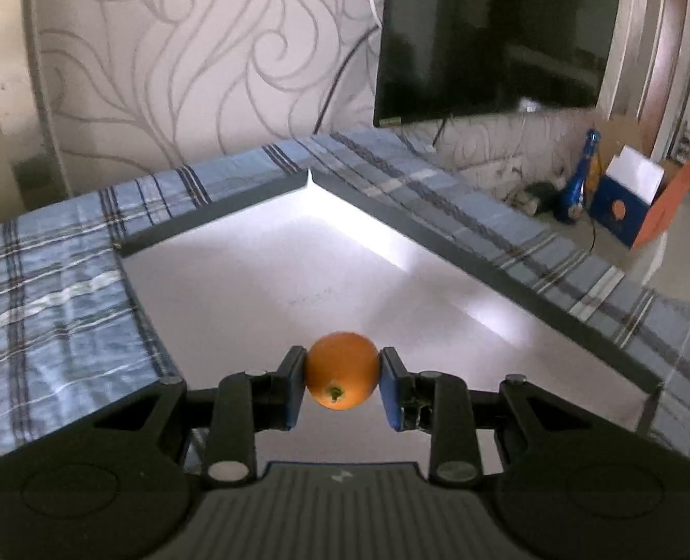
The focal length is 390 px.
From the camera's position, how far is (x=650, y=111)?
148.1 centimetres

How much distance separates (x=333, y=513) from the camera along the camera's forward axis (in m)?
0.05

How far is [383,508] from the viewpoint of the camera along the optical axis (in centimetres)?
5.2

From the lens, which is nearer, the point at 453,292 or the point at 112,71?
the point at 453,292

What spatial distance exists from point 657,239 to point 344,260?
4.711 feet

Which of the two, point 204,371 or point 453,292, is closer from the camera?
point 204,371

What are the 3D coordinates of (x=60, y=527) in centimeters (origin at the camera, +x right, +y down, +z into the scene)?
(-4.4, 4.0, 3.9)

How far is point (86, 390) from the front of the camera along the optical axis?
0.19 meters

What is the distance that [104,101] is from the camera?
0.38m

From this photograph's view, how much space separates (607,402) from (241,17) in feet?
1.85

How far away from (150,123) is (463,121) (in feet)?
2.10

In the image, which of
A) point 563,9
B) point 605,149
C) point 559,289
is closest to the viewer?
point 559,289

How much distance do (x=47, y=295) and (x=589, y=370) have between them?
0.38 meters

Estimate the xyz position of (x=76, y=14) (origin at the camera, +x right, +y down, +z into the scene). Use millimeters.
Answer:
(-316, -307, 287)

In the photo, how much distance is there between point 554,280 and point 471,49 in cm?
49.2

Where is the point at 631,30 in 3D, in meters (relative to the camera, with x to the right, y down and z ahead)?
(1.177, -1.004, 0.994)

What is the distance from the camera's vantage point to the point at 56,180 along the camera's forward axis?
34.9 centimetres

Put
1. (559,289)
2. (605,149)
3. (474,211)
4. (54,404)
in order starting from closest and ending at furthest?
(54,404)
(559,289)
(474,211)
(605,149)

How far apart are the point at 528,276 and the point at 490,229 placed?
0.220 ft

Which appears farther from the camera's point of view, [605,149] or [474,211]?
[605,149]

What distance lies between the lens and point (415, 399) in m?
0.11

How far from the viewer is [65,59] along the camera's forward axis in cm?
31.5

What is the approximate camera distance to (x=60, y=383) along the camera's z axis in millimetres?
186
